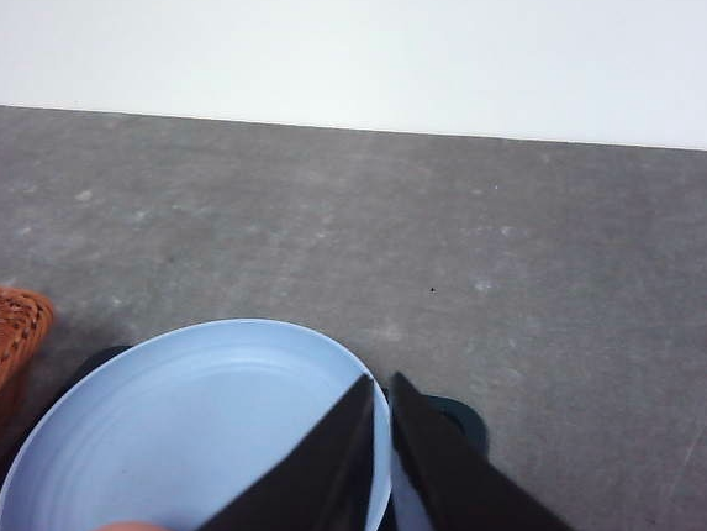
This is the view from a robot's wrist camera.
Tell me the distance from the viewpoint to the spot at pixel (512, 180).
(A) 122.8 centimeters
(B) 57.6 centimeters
B
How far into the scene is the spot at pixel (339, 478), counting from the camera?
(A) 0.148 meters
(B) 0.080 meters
B
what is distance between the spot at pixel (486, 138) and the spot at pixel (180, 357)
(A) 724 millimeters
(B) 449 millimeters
B
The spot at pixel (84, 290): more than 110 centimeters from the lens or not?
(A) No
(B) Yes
A
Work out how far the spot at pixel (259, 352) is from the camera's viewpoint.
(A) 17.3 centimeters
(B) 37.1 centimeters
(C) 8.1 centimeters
B
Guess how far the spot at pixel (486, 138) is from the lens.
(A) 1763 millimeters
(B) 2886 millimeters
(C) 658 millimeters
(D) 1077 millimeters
C
